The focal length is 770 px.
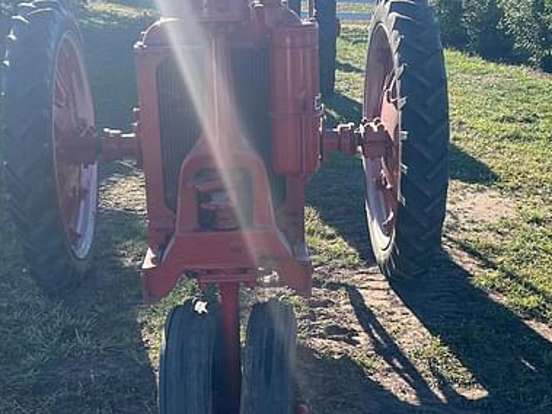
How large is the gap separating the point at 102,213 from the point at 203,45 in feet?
10.6

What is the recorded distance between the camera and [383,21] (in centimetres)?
467

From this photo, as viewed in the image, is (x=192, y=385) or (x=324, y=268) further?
(x=324, y=268)

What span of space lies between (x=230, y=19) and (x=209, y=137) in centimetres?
47

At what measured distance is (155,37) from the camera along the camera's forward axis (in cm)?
324

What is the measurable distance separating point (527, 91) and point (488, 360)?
23.6 ft

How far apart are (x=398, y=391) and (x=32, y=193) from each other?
2.07 meters

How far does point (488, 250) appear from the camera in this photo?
5328 mm

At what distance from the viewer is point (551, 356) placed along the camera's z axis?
13.3ft

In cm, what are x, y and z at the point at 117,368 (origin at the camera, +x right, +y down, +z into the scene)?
(-82, 83, 397)

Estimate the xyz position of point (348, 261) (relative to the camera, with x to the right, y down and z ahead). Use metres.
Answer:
(0.49, 0.37, 5.18)

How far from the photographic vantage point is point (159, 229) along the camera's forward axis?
10.9 ft

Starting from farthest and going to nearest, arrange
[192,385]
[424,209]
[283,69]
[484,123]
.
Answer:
[484,123], [424,209], [283,69], [192,385]

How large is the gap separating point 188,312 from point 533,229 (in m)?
3.54

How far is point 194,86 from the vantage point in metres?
3.25

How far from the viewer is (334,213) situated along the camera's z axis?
6.03 m

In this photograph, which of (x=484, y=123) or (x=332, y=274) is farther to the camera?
(x=484, y=123)

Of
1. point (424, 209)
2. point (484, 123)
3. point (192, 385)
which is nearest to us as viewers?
point (192, 385)

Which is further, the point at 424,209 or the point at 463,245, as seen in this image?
the point at 463,245

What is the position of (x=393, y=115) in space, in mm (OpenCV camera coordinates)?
(656, -506, 4315)

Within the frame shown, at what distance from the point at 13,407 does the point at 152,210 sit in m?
1.23

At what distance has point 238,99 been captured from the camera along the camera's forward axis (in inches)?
139

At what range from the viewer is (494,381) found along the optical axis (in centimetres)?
383
